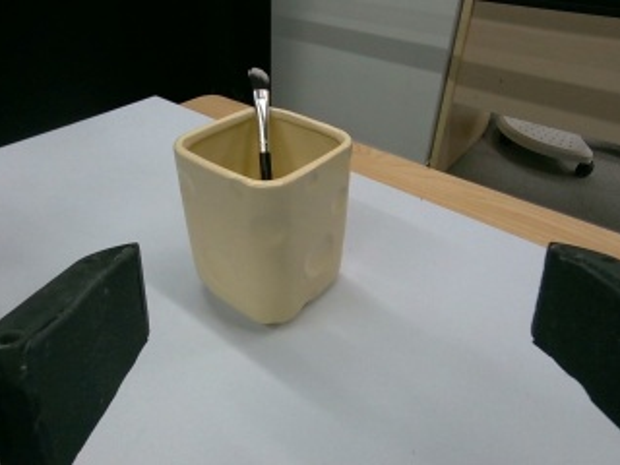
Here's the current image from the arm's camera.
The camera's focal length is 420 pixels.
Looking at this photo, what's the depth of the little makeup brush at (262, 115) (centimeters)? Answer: approx. 26.7 cm
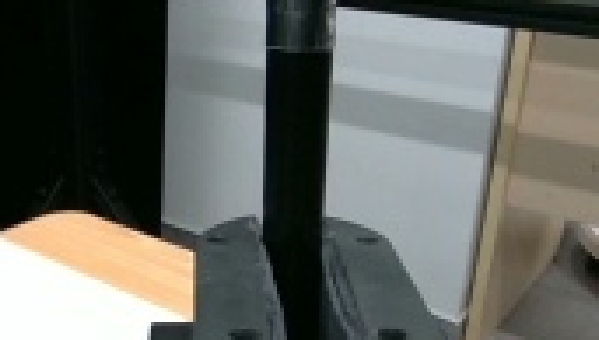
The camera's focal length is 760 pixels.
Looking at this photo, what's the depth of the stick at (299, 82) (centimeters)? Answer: approx. 9.4 cm
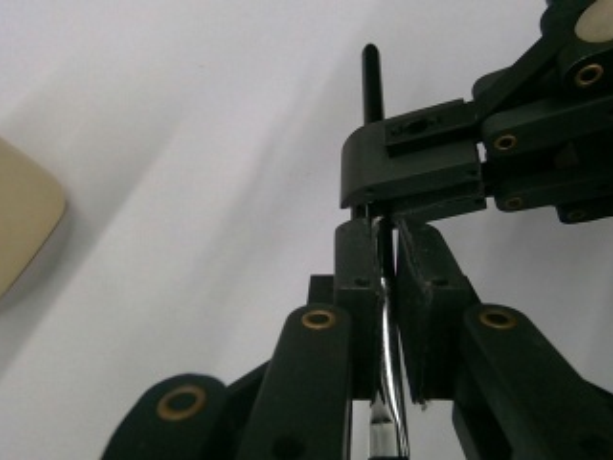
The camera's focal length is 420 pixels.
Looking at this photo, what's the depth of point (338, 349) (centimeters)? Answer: approx. 6.4 cm
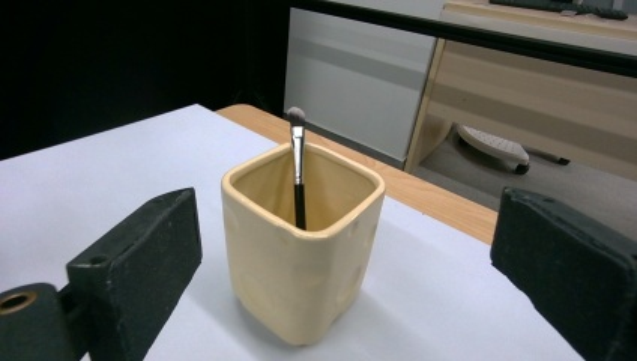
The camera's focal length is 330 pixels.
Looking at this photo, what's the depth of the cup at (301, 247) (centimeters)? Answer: approx. 16.2 cm
